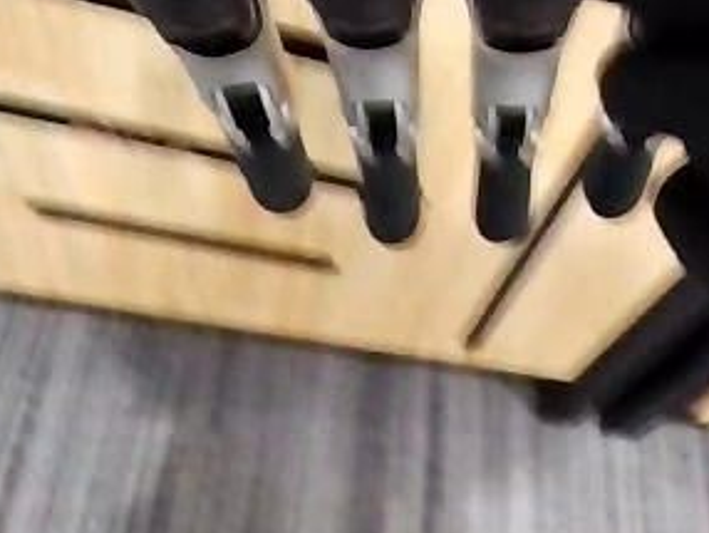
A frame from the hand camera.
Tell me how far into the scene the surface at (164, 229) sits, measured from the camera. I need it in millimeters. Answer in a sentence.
I'd say 536 millimetres.
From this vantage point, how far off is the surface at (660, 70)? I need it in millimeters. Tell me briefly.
Approximately 76 millimetres.
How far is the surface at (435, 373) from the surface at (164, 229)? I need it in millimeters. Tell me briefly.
Best guess: 310 millimetres.
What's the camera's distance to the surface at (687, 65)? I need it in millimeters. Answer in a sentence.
It's about 73 millimetres away.
